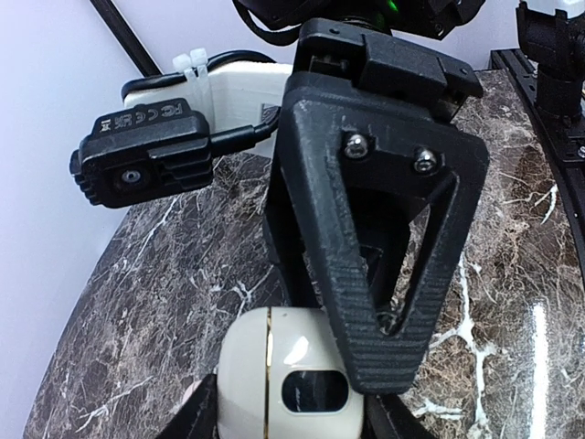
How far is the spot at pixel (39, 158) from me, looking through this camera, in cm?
45.4cm
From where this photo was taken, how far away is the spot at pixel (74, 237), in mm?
517mm
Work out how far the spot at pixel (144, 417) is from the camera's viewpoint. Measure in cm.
27.7cm
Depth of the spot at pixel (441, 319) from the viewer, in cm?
22.7cm
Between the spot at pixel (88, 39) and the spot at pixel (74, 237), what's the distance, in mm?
436mm
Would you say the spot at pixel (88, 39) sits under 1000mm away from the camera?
Yes
